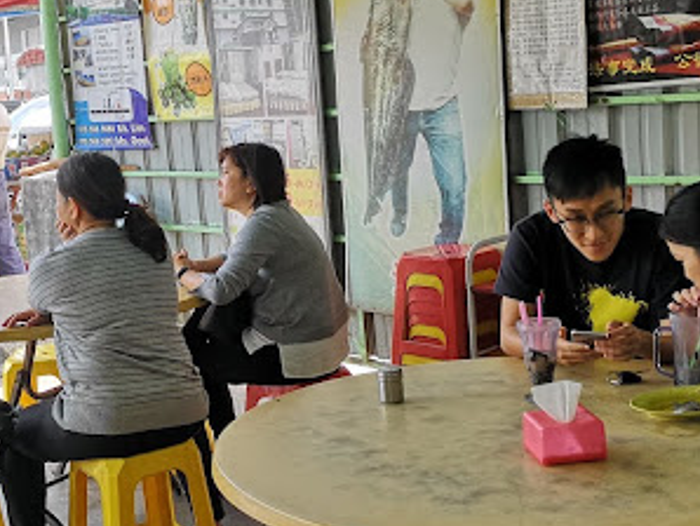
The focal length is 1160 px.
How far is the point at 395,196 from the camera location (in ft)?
19.0

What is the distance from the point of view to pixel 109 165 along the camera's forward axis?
3.24 m

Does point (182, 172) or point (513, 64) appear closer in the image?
point (513, 64)

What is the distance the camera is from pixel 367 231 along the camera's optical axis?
5.96m

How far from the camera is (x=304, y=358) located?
4.04 metres

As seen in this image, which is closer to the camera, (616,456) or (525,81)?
(616,456)

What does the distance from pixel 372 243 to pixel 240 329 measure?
1906 millimetres

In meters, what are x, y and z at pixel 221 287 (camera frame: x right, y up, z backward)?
(-0.42, -0.08, -3.78)

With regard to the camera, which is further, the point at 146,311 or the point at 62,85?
the point at 62,85

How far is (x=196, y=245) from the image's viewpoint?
6.94 meters

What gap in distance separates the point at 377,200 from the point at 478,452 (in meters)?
3.68

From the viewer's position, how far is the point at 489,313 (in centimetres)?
456

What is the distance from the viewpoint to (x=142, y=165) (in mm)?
7073

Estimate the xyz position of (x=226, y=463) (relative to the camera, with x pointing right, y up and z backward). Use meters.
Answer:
(-0.24, -0.39, -2.26)

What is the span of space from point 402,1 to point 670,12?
131cm

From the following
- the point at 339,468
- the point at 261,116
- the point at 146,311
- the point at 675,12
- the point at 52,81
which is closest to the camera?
the point at 339,468

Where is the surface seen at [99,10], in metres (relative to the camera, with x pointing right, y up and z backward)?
(-1.54, 1.56, -6.98)

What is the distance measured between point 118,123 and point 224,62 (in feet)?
3.46

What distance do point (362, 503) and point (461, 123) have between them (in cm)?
365

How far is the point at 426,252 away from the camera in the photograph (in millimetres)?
4876

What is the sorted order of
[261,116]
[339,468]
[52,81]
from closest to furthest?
[339,468] < [261,116] < [52,81]

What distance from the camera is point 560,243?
3358 mm

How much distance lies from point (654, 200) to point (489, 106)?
0.84 m
